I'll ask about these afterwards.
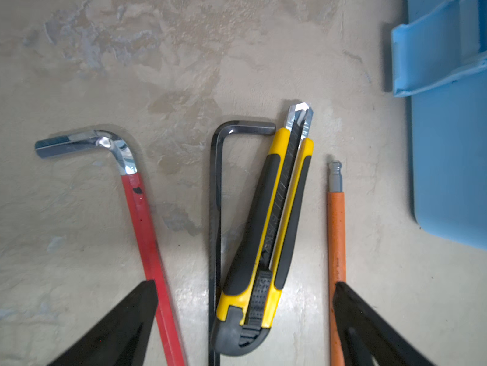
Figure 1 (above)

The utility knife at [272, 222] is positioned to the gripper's right.
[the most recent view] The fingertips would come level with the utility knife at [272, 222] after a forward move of 4.7 cm.
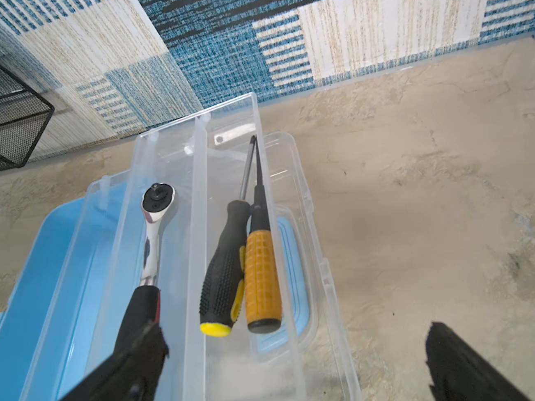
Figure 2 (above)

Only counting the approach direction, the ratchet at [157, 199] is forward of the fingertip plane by 13.5 cm.
